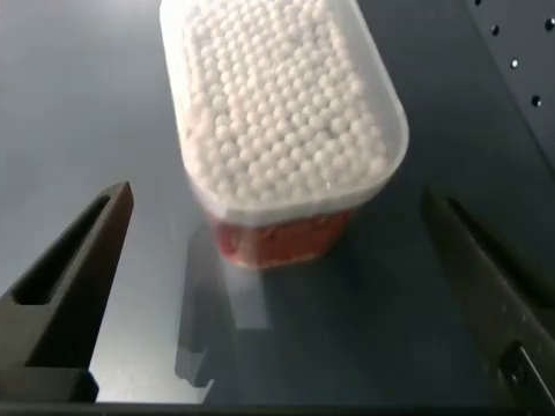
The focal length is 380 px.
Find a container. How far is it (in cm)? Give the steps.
Position in the image: (291, 119)
Endpoints: (180, 139), (400, 104)
Size in pixels = √((400 - 180)² + (139 - 104)²) = 223 px
True size ≈ 6.4 cm
Distance = focal length × true size / size in pixels = 380 × 6.4 / 223 = 10.9 cm
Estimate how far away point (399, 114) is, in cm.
10.6
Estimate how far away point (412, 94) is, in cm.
20.4
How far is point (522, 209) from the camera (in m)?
0.177
